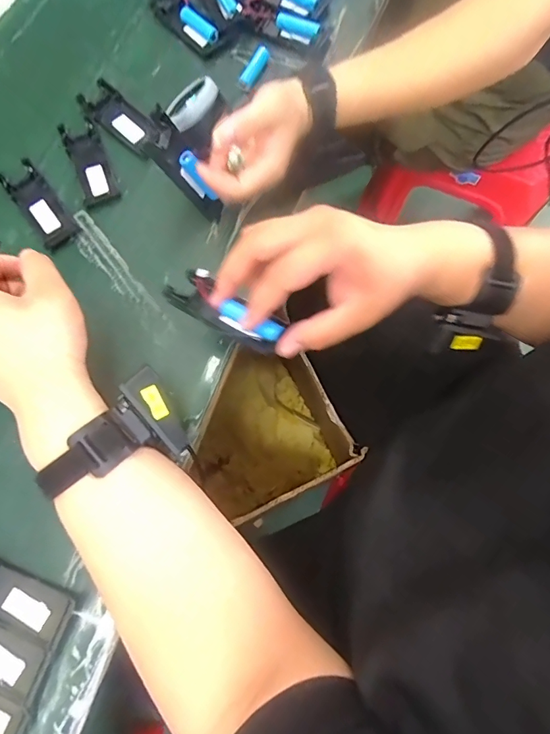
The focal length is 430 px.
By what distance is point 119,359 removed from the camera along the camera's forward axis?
0.387 meters

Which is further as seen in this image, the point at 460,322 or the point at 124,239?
the point at 124,239

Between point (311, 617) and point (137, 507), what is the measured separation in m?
0.183

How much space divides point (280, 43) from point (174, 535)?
51.8 centimetres

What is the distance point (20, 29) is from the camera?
19.62 inches

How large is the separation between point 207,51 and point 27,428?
446mm

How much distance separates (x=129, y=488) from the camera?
0.292 meters

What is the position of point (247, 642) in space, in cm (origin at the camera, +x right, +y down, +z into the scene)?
(-1.9, 18.4, 28.7)

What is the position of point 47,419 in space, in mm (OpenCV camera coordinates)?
(-156, 36, 296)

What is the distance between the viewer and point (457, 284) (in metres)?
0.338

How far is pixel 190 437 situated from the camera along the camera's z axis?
1.201 feet

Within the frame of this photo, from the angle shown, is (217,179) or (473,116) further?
(473,116)

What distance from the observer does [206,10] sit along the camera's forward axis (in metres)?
0.485

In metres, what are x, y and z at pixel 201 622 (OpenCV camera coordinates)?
(-0.049, 0.169, 0.283)

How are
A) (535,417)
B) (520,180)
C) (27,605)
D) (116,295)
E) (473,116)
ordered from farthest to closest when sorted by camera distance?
(520,180)
(473,116)
(116,295)
(27,605)
(535,417)

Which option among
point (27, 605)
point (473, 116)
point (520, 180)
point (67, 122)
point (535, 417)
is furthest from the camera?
point (520, 180)

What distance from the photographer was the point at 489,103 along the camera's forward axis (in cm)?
61.6

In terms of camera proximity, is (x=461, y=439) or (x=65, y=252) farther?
(x=65, y=252)

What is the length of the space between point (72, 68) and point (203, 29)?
0.494 ft

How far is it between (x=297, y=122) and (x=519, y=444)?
296 millimetres

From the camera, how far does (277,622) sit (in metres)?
0.305

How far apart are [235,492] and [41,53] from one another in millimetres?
843

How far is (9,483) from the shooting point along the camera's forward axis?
386 millimetres
